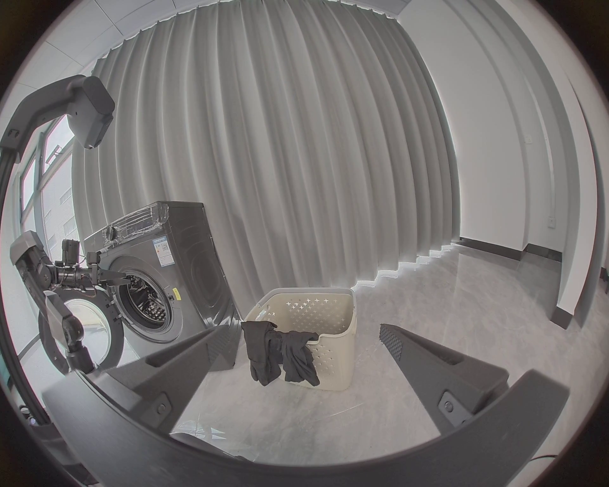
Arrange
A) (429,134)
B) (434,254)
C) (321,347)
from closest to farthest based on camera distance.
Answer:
(321,347) < (429,134) < (434,254)

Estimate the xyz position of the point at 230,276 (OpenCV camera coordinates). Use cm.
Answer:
(-46.5, 20.6, 97.1)

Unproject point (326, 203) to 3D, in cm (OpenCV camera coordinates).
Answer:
(14.5, -25.9, 105.0)

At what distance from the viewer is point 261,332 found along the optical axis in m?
0.47

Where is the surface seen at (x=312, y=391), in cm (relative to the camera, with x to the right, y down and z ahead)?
(3.2, 59.9, 52.4)

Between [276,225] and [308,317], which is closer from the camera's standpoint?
[308,317]

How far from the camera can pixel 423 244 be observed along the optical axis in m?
1.28

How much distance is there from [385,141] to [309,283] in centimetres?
115.4

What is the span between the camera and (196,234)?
722mm

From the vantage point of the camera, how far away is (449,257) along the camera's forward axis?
1252 millimetres

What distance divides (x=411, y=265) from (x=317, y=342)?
129.4cm

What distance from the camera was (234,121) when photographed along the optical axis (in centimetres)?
81.3

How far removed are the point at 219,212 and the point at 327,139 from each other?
0.80m

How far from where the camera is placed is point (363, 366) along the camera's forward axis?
1.936 feet

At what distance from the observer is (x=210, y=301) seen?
0.69 m

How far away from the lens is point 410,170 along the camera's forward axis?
1.08 metres

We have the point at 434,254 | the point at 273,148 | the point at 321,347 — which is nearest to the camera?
the point at 321,347

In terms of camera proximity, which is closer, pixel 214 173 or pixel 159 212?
pixel 159 212

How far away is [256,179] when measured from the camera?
963mm

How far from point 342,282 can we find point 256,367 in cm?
87.2

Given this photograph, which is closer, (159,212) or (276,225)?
(159,212)

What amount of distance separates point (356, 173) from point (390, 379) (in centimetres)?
113.6

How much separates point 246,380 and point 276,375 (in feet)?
0.91
